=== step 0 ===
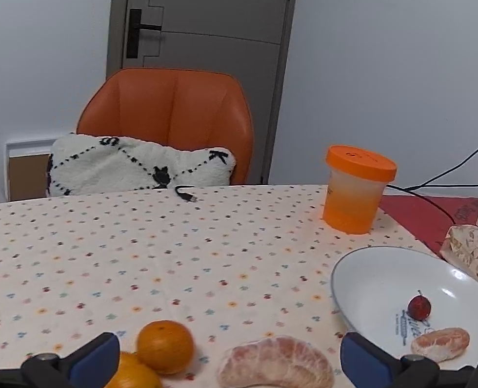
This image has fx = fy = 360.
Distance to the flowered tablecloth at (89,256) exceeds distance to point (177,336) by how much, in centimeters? 13.4
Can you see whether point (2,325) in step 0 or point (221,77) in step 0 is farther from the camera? point (221,77) in step 0
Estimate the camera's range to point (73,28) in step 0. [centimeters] 138.9
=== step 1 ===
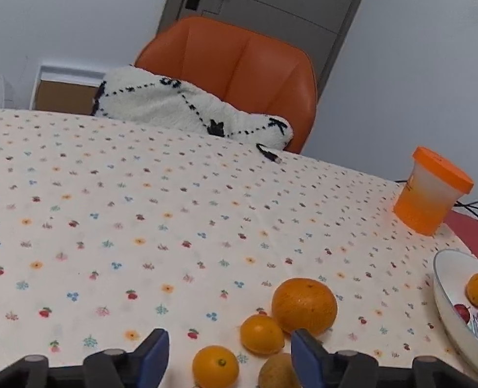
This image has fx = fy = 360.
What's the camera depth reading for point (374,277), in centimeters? 33.0
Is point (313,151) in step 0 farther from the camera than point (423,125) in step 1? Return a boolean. true
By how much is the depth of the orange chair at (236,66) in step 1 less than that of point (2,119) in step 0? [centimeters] 46.3
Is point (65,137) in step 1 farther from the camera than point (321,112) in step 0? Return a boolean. false
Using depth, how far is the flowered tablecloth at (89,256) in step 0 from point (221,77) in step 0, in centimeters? 73.0
